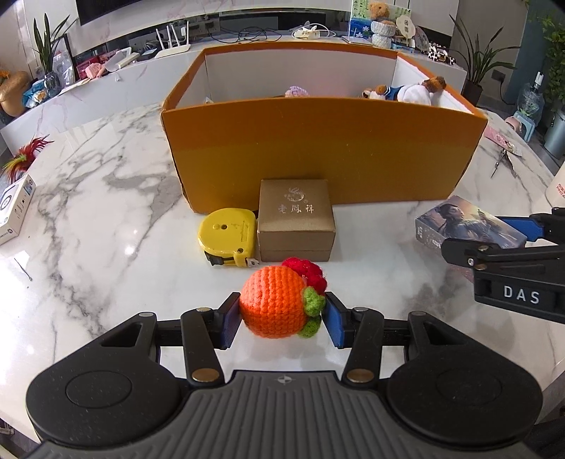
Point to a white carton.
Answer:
(15, 210)

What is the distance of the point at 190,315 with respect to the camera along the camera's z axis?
3.76 inches

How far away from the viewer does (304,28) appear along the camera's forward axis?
114.7 cm

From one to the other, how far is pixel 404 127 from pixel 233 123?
137 mm

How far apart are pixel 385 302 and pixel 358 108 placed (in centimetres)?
15.4

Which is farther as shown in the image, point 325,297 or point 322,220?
point 322,220

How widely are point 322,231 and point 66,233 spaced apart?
0.298 m

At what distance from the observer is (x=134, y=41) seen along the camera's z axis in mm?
1083

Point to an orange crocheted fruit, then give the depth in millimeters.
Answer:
(273,301), 122 millimeters

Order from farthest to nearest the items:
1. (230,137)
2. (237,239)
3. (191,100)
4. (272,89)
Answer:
1. (272,89)
2. (191,100)
3. (237,239)
4. (230,137)

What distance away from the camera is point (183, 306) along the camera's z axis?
198mm

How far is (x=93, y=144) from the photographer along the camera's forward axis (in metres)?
0.360

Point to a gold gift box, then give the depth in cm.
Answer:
[296,218], 19.6 cm

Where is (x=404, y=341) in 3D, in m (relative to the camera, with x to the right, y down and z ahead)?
(0.047, 0.041, 0.089)

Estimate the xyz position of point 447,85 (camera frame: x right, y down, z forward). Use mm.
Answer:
(191, -176, 226)

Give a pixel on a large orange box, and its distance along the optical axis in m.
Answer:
(318, 155), 0.208 m

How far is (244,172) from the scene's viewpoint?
0.710 ft

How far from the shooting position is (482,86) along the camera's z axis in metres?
1.398

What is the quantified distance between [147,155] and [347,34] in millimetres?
1558

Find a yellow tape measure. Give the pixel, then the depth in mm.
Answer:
[228,234], 215 mm

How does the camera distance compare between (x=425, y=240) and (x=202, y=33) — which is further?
(x=202, y=33)

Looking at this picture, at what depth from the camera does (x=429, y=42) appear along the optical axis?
119.4 cm
